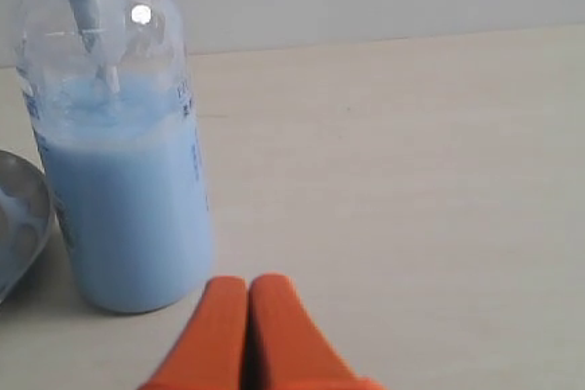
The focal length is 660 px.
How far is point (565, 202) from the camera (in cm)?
43.3
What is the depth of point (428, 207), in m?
0.440
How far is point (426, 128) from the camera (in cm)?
52.5
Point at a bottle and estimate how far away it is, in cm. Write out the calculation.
Position in the image: (100, 46)
Edges: (21, 89), (186, 64)
Span in the image = √((186 - 21)² + (89 - 64)²) = 167 px
True span ≈ 8.2 cm
Depth = focal length × true span / span in the image = 660 × 8.2 / 167 = 32.4 cm
